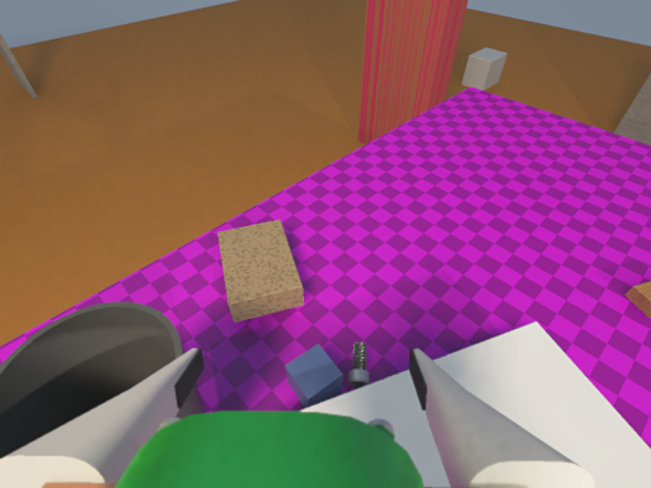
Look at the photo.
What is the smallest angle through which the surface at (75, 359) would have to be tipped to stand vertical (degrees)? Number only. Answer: 7
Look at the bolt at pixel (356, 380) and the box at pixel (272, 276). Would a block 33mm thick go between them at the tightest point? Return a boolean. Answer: true
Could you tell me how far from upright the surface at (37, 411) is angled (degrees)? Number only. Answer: 6
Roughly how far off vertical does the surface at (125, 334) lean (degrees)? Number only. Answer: 7
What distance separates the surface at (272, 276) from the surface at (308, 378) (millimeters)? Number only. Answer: 90
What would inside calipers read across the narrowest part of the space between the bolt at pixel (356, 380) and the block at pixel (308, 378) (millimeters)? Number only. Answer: 5
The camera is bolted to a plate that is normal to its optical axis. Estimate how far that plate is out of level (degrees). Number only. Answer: 44
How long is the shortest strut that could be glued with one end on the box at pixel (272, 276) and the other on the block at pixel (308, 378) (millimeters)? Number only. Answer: 52
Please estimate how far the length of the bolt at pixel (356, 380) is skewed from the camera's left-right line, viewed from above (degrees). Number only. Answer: 85
